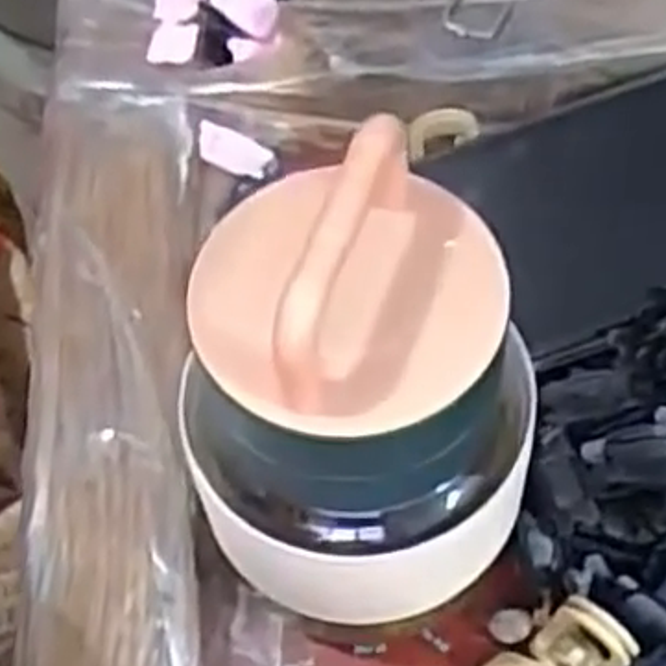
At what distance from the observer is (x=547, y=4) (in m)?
0.363

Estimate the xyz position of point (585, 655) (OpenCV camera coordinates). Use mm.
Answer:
(62, 79, 284)

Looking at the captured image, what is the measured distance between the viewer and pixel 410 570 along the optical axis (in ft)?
0.810

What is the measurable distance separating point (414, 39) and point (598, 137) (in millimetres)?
63

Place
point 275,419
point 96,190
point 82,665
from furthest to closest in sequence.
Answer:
point 96,190
point 82,665
point 275,419

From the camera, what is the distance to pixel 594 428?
0.979ft

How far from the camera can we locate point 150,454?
309 millimetres

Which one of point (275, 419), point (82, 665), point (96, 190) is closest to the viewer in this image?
point (275, 419)

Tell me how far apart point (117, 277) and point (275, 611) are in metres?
0.106

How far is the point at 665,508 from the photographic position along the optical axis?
11.19 inches

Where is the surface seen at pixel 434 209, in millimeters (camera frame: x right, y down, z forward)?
(20, -24, 229)

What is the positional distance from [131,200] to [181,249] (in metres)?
0.025

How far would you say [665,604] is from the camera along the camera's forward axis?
28.2 centimetres

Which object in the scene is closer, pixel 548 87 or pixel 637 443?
pixel 637 443

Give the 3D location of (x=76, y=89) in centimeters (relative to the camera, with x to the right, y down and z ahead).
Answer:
(-8.0, -7.6, 37.7)

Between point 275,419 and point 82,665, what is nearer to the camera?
point 275,419

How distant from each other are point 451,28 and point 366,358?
0.178 m

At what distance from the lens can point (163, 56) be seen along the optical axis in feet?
1.272

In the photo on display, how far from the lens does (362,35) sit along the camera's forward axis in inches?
14.21

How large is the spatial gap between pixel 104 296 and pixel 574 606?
155mm

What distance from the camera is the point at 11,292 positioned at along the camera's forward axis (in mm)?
834

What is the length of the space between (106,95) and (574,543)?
20.0cm
